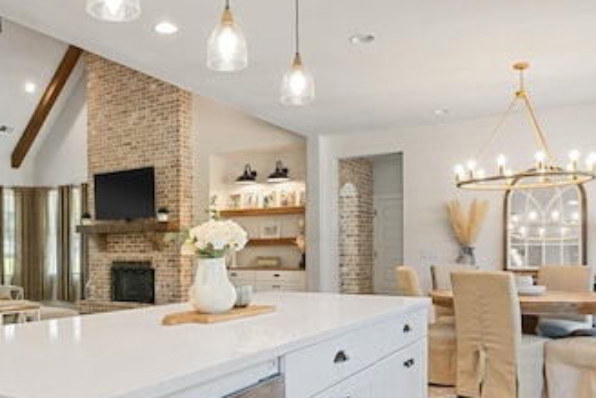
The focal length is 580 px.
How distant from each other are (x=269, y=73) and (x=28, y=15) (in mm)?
2168

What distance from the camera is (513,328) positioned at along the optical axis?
433cm

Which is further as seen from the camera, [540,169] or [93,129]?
[93,129]

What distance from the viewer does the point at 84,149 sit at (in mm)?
10615

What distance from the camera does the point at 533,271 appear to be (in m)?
7.11

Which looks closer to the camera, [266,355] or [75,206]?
[266,355]

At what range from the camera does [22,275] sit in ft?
34.3

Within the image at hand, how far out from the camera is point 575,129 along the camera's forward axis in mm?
7157

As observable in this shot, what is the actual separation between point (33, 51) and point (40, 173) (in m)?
2.71

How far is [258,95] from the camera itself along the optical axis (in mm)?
6048

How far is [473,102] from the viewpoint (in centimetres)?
673

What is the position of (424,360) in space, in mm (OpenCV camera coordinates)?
(641, 851, 3141)

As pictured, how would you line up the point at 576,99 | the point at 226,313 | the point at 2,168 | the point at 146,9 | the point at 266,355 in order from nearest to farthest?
the point at 266,355
the point at 226,313
the point at 146,9
the point at 576,99
the point at 2,168

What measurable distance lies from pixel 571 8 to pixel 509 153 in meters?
3.33

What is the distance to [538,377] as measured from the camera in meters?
4.49

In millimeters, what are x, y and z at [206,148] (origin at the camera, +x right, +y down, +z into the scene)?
(-1525, -818, 9508)

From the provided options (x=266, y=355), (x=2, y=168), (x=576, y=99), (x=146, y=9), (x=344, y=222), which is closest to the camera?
(x=266, y=355)

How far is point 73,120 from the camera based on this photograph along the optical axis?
35.1ft

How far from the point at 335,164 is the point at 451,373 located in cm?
405

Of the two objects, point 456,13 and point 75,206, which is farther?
point 75,206

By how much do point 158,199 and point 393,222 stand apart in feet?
11.8

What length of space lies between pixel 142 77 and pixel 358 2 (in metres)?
5.43

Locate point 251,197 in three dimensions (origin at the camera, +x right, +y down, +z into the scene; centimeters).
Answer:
(-78, -2, 937)
